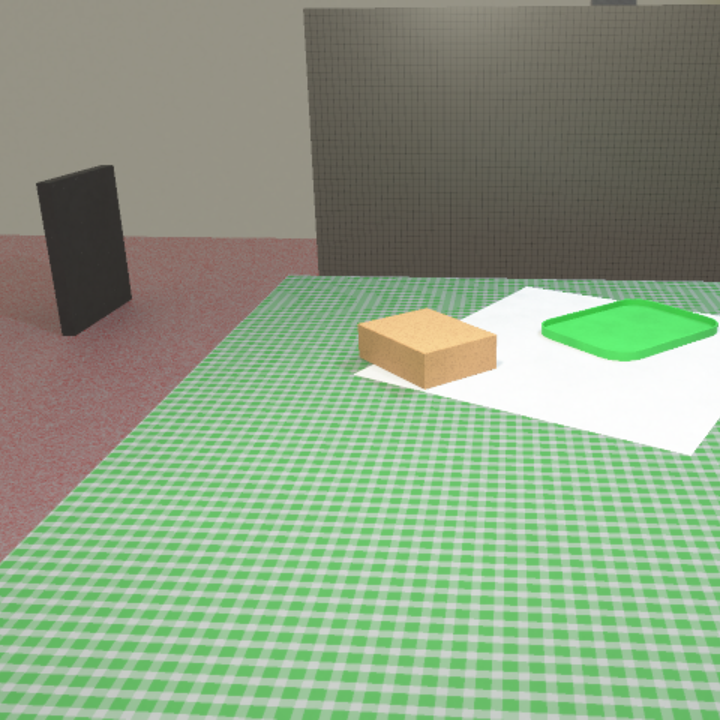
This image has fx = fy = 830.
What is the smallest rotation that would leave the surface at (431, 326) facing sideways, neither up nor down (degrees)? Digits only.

90

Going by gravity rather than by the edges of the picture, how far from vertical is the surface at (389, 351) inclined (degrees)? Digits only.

0

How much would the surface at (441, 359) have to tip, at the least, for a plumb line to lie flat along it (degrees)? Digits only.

0

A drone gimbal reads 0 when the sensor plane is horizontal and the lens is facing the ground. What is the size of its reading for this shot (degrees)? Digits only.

70

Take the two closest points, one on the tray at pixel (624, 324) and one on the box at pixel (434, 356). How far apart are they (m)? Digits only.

0.117

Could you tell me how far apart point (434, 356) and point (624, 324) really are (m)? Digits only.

0.313

